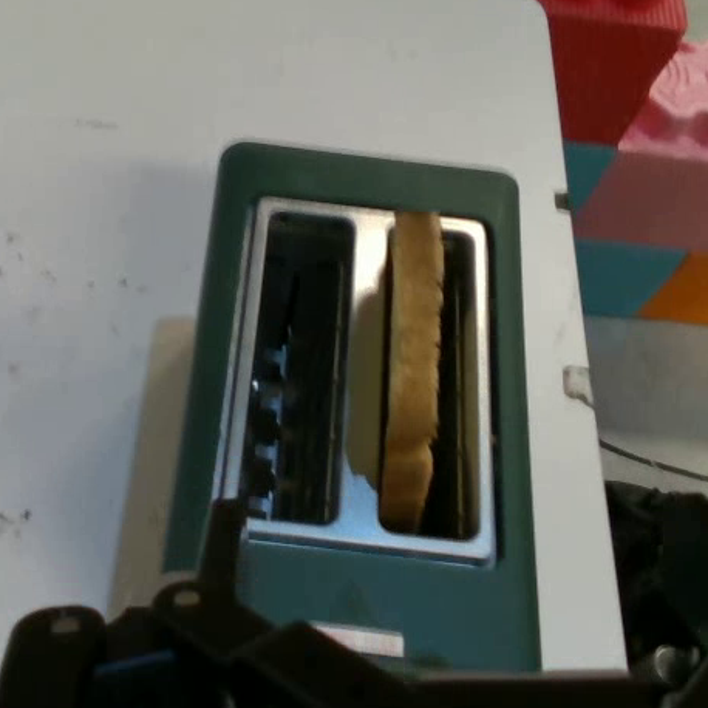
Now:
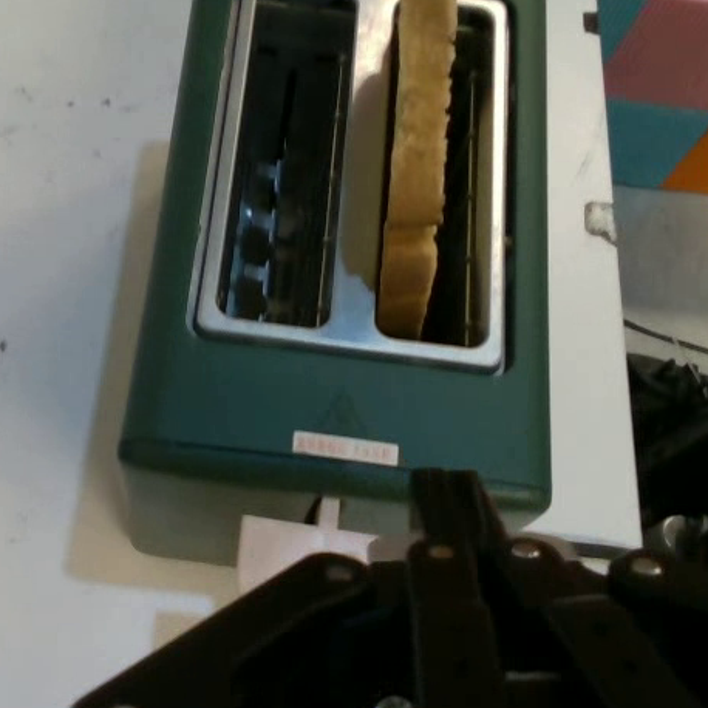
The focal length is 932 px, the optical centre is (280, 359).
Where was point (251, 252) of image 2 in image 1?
[260, 432]
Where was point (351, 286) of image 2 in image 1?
[356, 485]
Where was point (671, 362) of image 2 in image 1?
[655, 491]
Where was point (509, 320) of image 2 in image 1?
[498, 514]
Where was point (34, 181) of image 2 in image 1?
[58, 356]
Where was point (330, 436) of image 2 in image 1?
[341, 626]
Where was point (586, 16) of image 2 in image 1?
[557, 196]
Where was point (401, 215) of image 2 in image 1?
[400, 432]
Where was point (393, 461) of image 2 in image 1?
[399, 651]
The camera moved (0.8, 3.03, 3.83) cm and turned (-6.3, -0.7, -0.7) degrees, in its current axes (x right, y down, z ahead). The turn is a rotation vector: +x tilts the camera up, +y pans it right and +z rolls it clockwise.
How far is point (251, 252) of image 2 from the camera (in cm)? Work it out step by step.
In image 1: (260, 432)
Lens distortion: small
Without the rotation = (260, 432) rotated by (6.3, 0.7, 0.7) degrees = (271, 329)
Disparity in y = 329 - 252 = 77 px
Pixels from centre = 329 - 359 = -30 px
Depth = (focal length · move down - pixels from centre · move ahead) / disparity = (932 · 3.03 - (-30) · 3.83) / 77 = (2823.96 - (-114.9)) / 77 = 2938.86 / 77 = 38.2 cm
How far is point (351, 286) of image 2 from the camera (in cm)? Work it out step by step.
In image 1: (356, 485)
Lens distortion: small
Without the rotation = (356, 485) rotated by (6.3, 0.7, 0.7) degrees = (366, 383)
Disparity in y = 383 - 286 = 97 px
Pixels from centre = 383 - 359 = 24 px
Depth = (focal length · move down - pixels from centre · move ahead) / disparity = (932 · 3.03 - 24 · 3.83) / 97 = (2823.96 - 91.92) / 97 = 2732.04 / 97 = 28.2 cm
